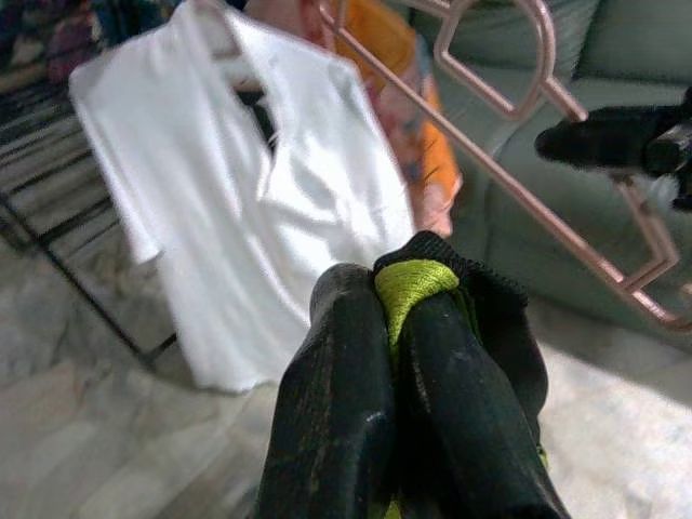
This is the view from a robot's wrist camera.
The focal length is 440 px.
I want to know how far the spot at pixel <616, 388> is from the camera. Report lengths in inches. Depth: 35.7 in.
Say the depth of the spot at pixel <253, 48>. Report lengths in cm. 55.2 cm or so.
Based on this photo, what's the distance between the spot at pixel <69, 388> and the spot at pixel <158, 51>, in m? Best guess: 0.857 m.
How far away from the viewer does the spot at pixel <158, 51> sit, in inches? It's roughly 22.2 in from the lens.
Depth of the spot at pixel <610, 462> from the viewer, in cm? I'd estimate 82.1 cm.
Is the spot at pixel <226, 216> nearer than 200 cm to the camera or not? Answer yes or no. yes
